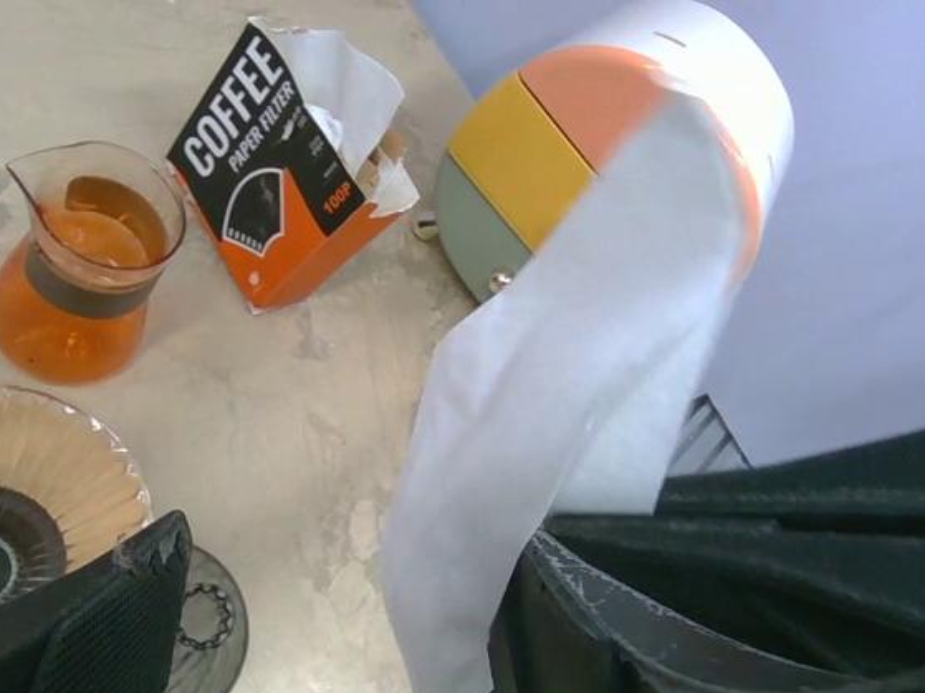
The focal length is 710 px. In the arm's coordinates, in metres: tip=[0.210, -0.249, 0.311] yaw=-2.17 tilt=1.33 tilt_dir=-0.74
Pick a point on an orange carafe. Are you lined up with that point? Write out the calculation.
Orange carafe: pixel (81, 268)
Where the gripper would land, going straight down: (82, 666)
Offset right in the image ≈ -0.050 m
Offset up in the image ≈ 0.161 m
Image right, in the arm's axes = (cos(yaw), sin(yaw)) = (cos(-2.17), sin(-2.17)) = (-0.564, -0.826)
Image up, in the arm's axes = (-sin(yaw), cos(yaw)) = (0.826, -0.564)
Move = offset right × image right + offset up × image up = -0.050 × (-0.564, -0.826) + 0.161 × (0.826, -0.564) = (0.161, -0.050) m
Goal = tip + move = (0.210, -0.249) + (0.161, -0.050) = (0.371, -0.299) m
Length of the move = √(0.161² + (-0.050)²) = 0.169 m
Lined up (within 0.02 m)? 0.169 ≥ 0.02, so no
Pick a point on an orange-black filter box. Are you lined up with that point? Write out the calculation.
Orange-black filter box: pixel (287, 149)
Where the gripper would land, going straight down: (82, 666)
Offset right in the image ≈ 0.050 m
Offset up in the image ≈ 0.298 m
Image right, in the arm's axes = (cos(yaw), sin(yaw)) = (cos(-2.17), sin(-2.17)) = (-0.564, -0.826)
Image up, in the arm's axes = (-sin(yaw), cos(yaw)) = (0.826, -0.564)
Move = offset right × image right + offset up × image up = 0.050 × (-0.564, -0.826) + 0.298 × (0.826, -0.564) = (0.218, -0.209) m
Goal = tip + move = (0.210, -0.249) + (0.218, -0.209) = (0.428, -0.458) m
Length of the move = √(0.218² + (-0.209)²) = 0.302 m
Lined up (within 0.02 m)? 0.302 ≥ 0.02, so no
